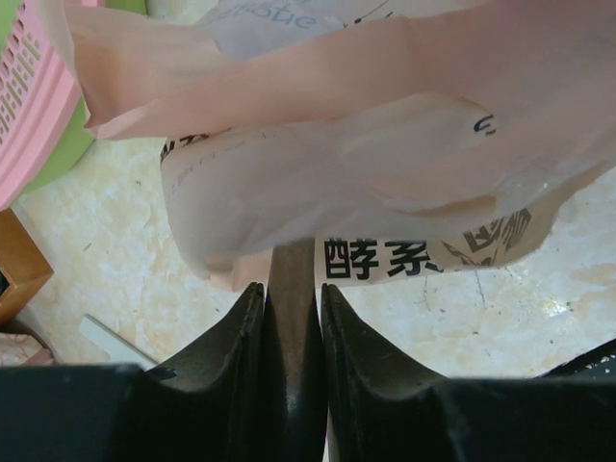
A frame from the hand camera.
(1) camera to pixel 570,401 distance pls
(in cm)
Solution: about 3.2 cm
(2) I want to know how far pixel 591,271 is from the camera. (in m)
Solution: about 0.277 m
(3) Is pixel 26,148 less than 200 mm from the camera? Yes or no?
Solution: no
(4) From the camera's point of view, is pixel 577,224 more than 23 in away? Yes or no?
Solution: no
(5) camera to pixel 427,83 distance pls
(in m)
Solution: about 0.104 m
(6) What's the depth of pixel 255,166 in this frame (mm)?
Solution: about 104 mm
